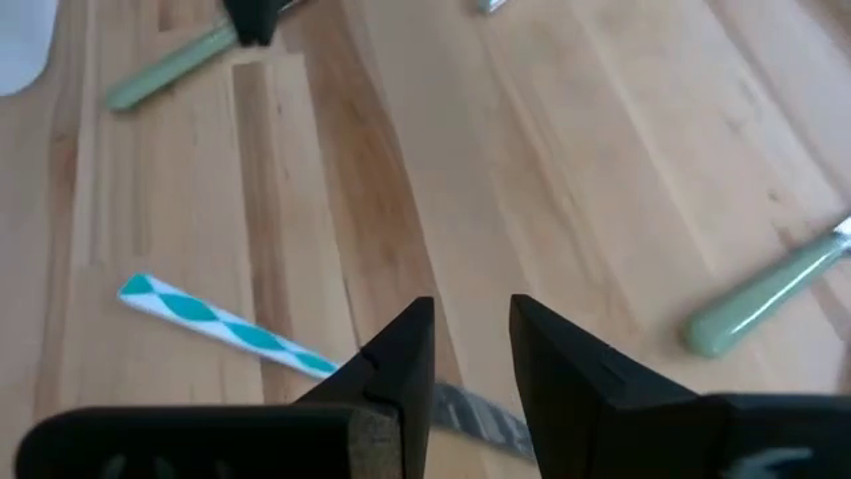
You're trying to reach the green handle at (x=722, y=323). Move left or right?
Right.
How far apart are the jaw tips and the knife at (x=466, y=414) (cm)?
Around 9.9 cm.
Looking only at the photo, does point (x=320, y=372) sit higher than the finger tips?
No.
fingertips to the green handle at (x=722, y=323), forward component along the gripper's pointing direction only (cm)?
Around 7.4 cm.
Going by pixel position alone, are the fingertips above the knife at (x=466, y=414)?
Yes.
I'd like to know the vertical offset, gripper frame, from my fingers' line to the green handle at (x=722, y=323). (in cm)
4.8 cm down.
